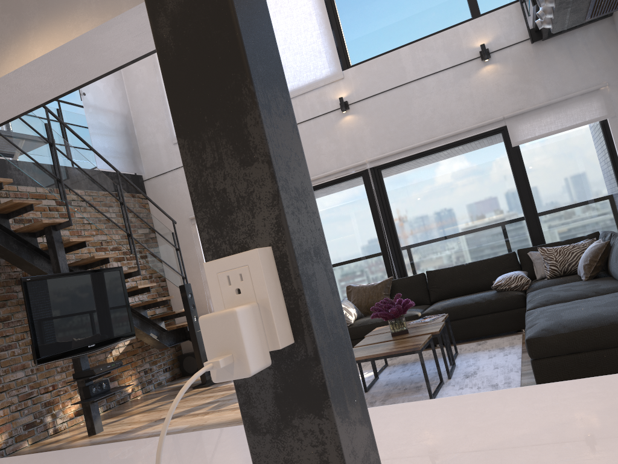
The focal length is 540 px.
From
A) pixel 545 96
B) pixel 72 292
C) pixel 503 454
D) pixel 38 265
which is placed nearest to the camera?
pixel 503 454

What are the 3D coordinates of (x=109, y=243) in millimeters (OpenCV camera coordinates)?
(-2561, 38, 6870)

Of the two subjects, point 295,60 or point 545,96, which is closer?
point 545,96

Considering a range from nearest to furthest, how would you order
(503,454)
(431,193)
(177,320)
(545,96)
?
(503,454) < (545,96) < (431,193) < (177,320)

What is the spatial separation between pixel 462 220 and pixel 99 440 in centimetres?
440

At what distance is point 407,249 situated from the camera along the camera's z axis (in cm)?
647

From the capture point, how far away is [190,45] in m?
0.55

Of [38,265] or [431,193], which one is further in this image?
[431,193]

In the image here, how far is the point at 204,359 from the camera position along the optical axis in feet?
20.6

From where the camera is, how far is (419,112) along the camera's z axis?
20.6 ft

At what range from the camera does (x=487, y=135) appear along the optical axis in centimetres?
606

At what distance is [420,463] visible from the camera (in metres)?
0.66

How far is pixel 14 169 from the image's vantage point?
5832 millimetres

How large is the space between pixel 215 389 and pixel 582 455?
5548 millimetres

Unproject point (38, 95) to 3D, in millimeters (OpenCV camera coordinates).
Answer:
(-1422, -763, 2818)

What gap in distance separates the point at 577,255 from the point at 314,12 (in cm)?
424

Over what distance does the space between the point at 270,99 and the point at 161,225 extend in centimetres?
605

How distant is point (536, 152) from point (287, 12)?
3.52 m

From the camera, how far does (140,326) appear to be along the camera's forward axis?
6334 millimetres

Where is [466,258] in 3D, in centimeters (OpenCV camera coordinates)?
(183, 21, 622)

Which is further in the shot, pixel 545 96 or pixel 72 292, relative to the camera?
pixel 545 96

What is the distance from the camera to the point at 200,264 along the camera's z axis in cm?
749

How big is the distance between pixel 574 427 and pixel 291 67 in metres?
6.69
